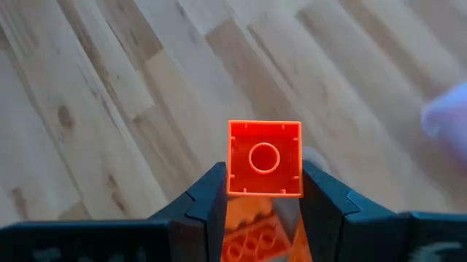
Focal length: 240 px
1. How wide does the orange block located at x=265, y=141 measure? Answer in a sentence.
My estimate is 0.031 m.
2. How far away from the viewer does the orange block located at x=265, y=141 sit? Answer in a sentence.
The depth is 0.103 m.
